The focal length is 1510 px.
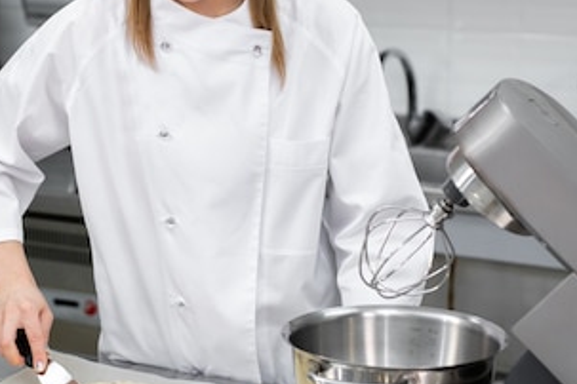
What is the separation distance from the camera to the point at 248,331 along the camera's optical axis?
2.19 m

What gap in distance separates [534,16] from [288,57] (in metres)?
1.67

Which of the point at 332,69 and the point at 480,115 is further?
the point at 332,69

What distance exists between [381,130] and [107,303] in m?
0.51

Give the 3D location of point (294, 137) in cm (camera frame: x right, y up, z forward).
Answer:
(1, 8, 215)

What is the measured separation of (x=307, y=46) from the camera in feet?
7.08

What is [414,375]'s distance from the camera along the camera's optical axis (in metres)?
1.54

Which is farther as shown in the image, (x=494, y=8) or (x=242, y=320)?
(x=494, y=8)

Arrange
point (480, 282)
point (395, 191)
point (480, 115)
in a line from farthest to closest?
1. point (480, 282)
2. point (395, 191)
3. point (480, 115)

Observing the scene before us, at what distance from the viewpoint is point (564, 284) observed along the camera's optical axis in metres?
1.41

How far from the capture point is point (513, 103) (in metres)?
1.44

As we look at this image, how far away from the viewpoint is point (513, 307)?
3.28m

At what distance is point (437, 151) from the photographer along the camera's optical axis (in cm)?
369

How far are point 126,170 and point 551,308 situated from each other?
3.06 feet

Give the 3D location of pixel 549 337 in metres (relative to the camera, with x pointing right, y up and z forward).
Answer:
(0.24, -0.14, 1.45)

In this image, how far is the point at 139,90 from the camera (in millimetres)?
2191

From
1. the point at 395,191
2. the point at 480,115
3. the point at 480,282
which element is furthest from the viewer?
the point at 480,282

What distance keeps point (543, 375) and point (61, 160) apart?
2.57 meters

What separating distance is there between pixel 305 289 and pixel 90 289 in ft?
4.70

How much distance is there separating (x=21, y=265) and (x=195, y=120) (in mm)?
325

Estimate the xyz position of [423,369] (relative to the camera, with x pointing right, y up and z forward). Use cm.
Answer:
(14, -18, 154)

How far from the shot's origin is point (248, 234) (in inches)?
86.0

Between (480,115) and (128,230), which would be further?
(128,230)
